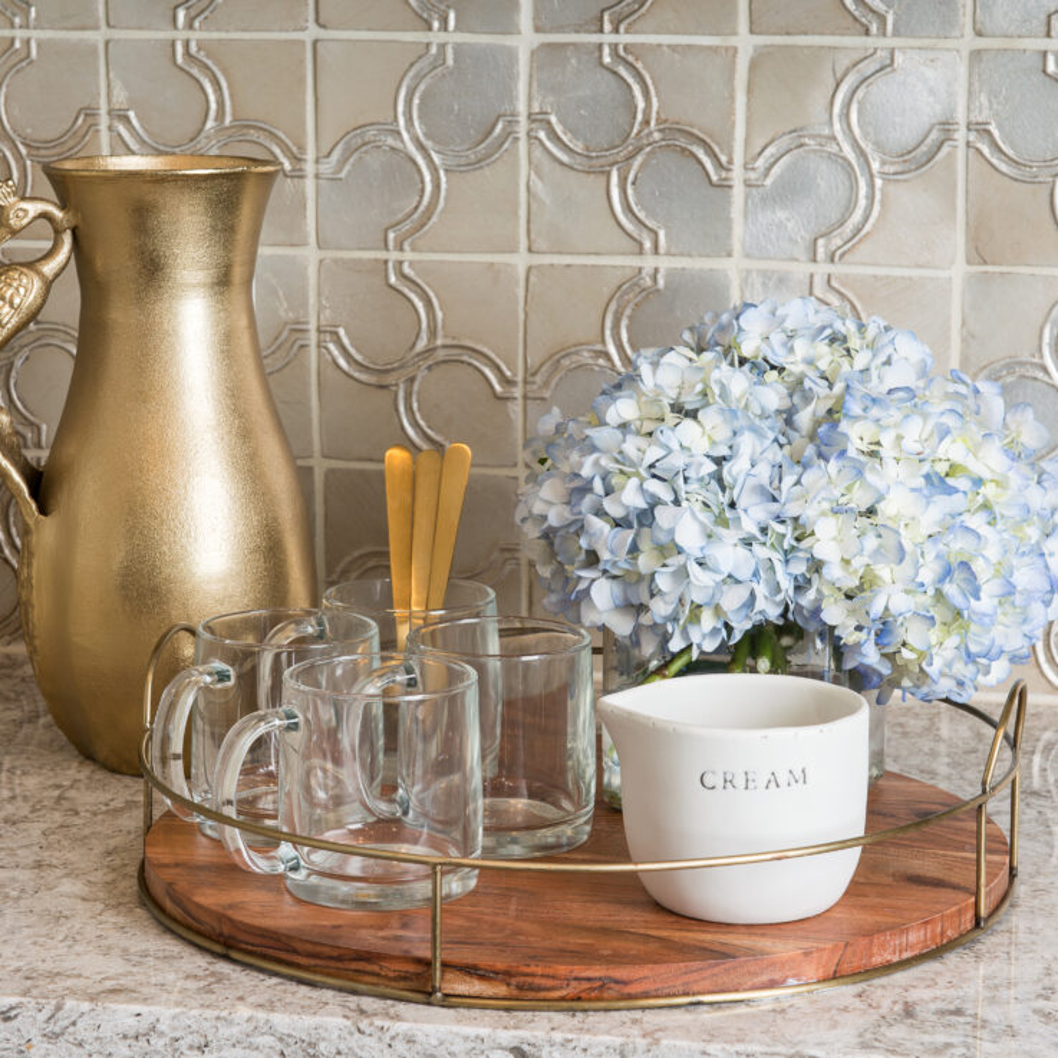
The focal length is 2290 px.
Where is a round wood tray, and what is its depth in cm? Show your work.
Location: (593, 923)
Edges: (177, 930), (1002, 902)
Apparent size = √((1002 - 177)² + (930 - 902)²) = 825 px
Physical size ≈ 33.5 cm
Depth = focal length · physical size / apparent size = 2290 · 33.5 / 825 = 93.0 cm
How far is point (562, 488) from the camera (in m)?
1.018
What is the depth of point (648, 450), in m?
0.976
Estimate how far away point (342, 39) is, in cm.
126.1
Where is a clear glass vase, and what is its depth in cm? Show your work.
Location: (800, 663)
Edges: (605, 689), (872, 692)
Apparent size = √((872 - 605)² + (692 - 689)²) = 267 px
Physical size ≈ 12.3 cm
Depth = focal length · physical size / apparent size = 2290 · 12.3 / 267 = 105.5 cm
